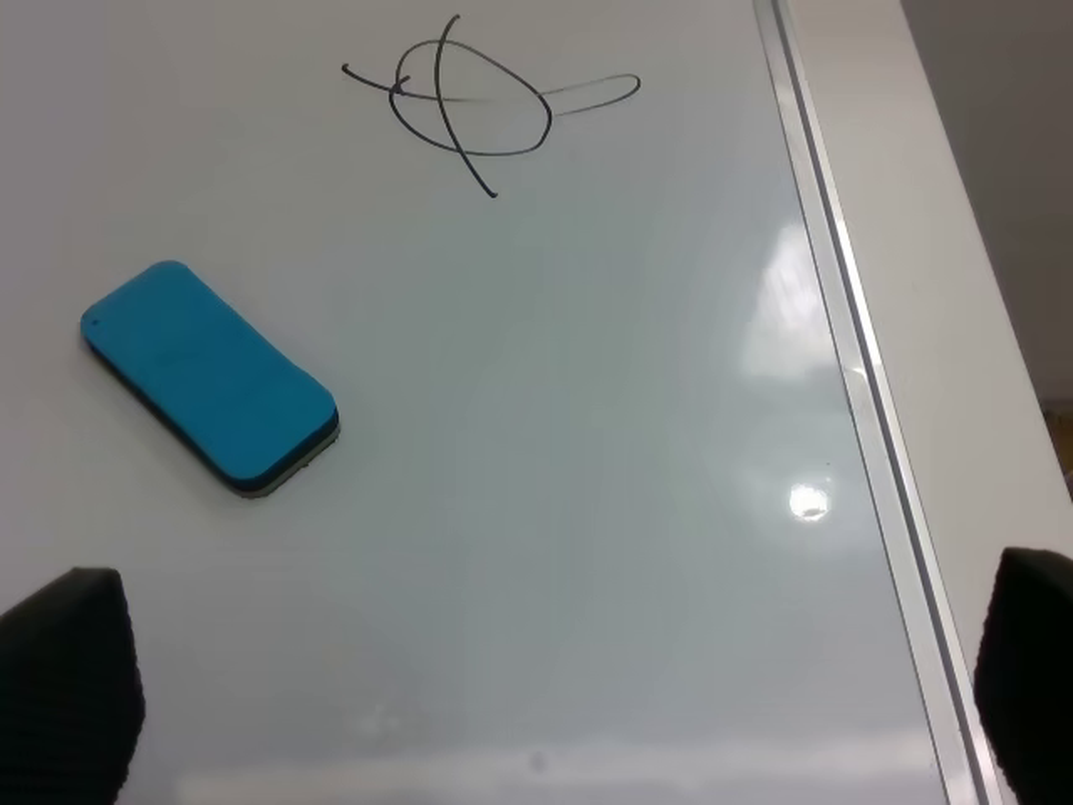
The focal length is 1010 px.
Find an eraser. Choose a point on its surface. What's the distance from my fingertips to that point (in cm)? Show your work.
Where the fingertips would meet: pixel (572, 668), depth: about 12.0 cm
Eraser: pixel (210, 374), depth: about 39.6 cm
Forward = object depth - fingertip depth = 39.6 - 12.0 = 27.6 cm
Right of the fingertips: about -13.0 cm
Down from the fingertips: about -4.4 cm
Total distance = sqrt(forward^2 + right^2 + down^2) = sqrt(27.6^2 + (-13.0)^2 + (-4.4)^2) = 30.8 cm
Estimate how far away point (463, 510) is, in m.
0.387
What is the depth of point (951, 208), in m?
0.487
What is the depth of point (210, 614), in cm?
36.0
